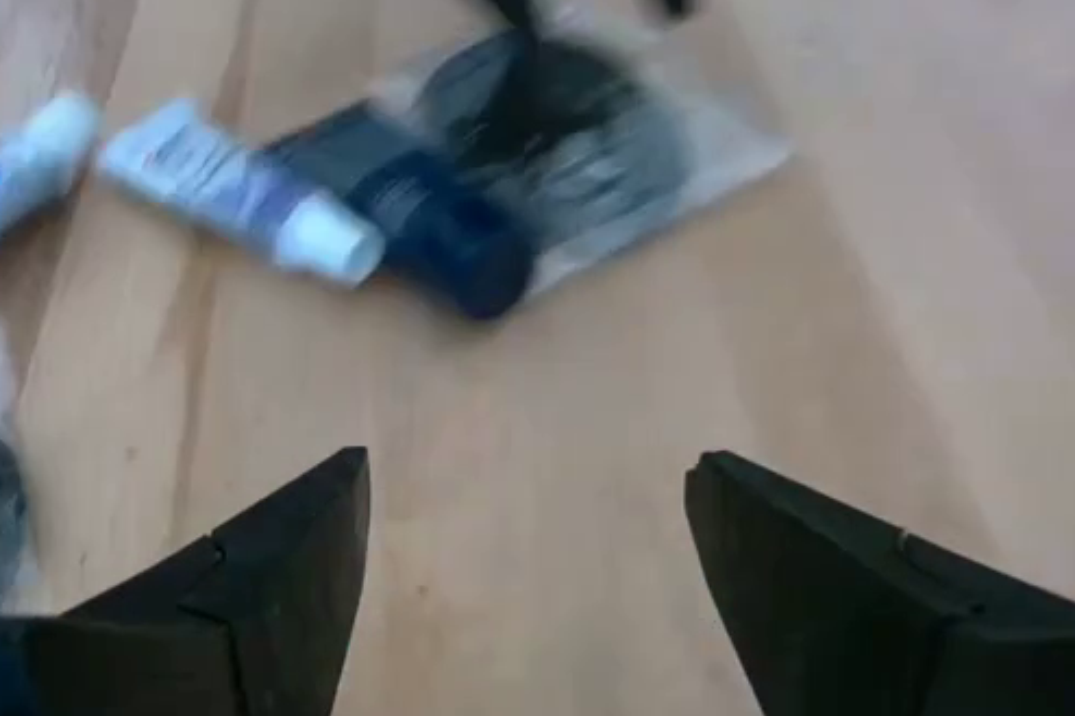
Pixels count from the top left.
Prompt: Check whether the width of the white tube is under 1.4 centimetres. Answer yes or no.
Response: no

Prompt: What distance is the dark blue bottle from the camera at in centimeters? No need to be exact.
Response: approximately 18 centimetres

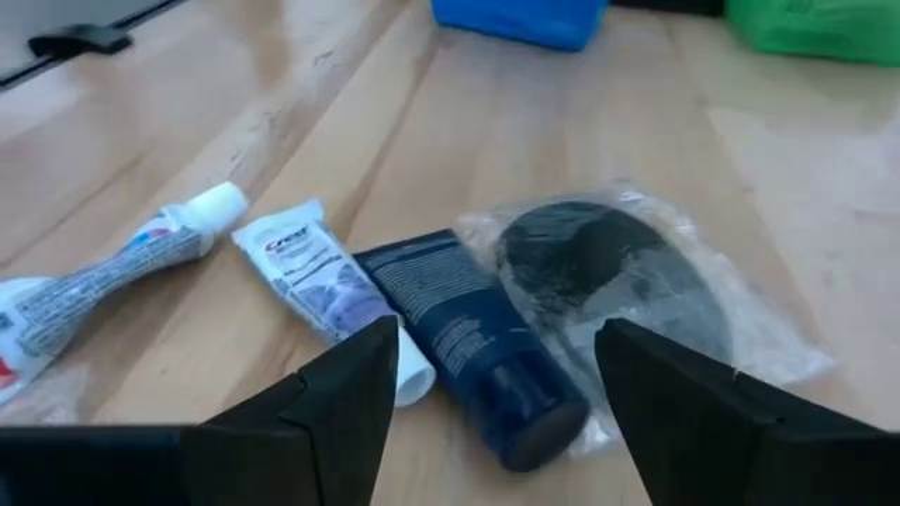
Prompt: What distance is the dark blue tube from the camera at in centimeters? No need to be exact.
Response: approximately 13 centimetres

